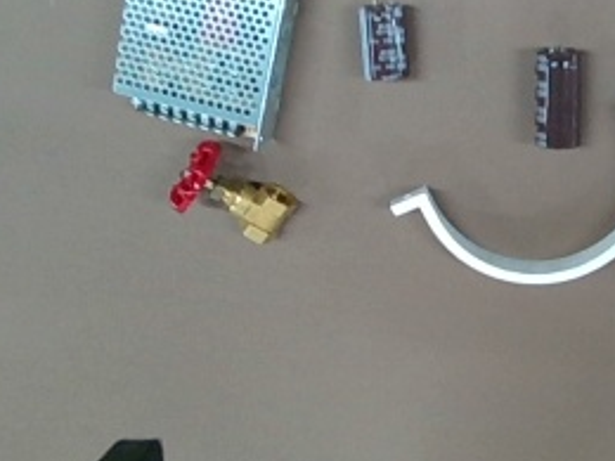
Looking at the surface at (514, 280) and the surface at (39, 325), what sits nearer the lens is the surface at (514, 280).
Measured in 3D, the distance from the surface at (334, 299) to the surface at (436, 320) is 0.073 m.
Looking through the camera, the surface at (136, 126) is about 0.658 m away.
